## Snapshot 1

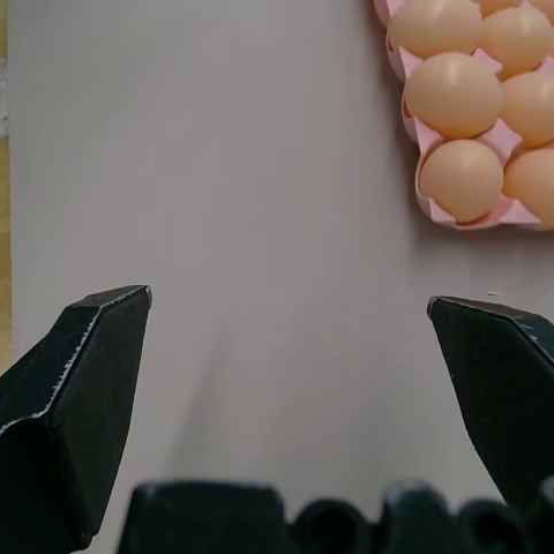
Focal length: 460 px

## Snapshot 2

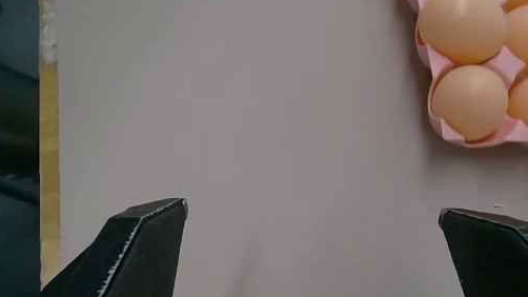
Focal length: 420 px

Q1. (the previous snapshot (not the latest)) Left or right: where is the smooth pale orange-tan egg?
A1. Right

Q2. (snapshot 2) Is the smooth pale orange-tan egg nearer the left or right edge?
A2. Right

